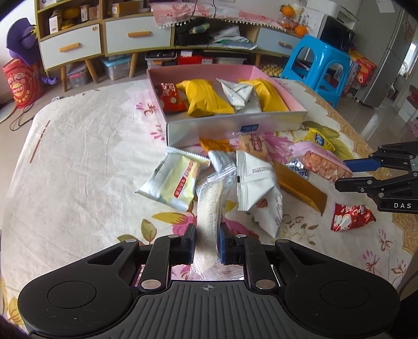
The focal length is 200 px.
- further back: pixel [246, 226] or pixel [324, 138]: Pixel [324, 138].
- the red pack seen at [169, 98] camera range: 303 mm.
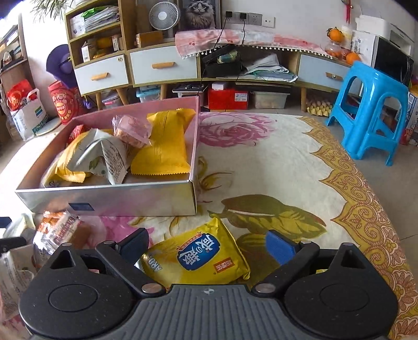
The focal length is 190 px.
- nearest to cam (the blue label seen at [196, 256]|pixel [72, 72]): The blue label seen at [196, 256].
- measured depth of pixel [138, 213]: 184 mm.
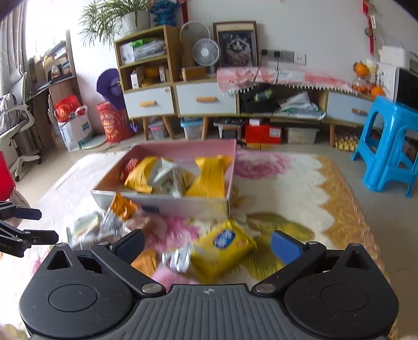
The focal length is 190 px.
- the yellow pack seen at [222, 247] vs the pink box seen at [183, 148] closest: The yellow pack.
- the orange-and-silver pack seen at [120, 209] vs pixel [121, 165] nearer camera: The orange-and-silver pack seen at [120, 209].
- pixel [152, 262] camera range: 236 mm.
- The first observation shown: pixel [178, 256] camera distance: 99 mm.
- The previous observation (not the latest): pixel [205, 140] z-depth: 283 mm.
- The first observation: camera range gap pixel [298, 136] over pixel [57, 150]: 90 mm.
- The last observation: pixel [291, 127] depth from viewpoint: 1094 mm.
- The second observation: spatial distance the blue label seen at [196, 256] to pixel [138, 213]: 80 mm.
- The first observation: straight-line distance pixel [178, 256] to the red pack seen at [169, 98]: 276 mm.
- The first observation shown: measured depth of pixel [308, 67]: 1254 mm.
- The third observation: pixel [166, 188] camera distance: 320 mm.
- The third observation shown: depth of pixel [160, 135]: 1360 mm.
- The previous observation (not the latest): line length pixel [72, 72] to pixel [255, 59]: 1147 mm.
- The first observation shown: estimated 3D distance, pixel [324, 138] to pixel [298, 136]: 53 mm.
